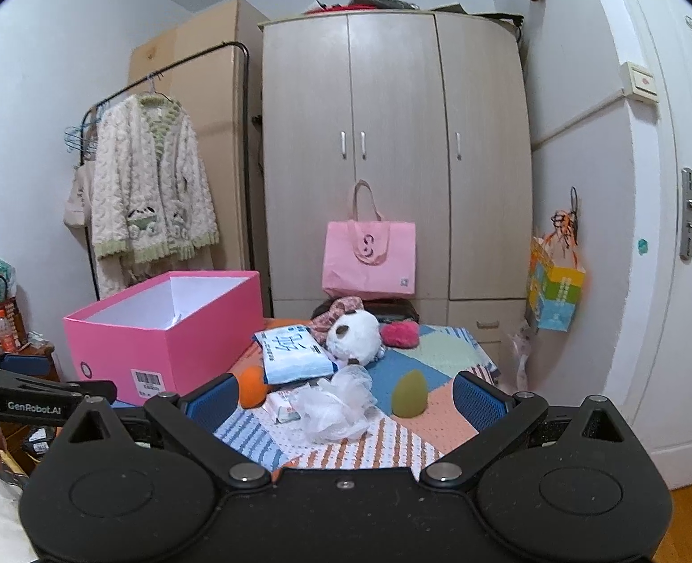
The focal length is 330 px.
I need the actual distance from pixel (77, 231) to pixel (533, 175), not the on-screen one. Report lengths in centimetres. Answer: 210.3 centimeters
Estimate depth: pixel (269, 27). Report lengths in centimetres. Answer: 107.4 centimeters
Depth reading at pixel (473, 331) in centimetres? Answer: 128.2 centimeters
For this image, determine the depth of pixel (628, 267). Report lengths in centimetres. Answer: 54.9 centimeters
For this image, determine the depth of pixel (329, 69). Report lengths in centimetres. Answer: 110.6 centimeters
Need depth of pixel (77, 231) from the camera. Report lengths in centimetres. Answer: 124.7 centimeters
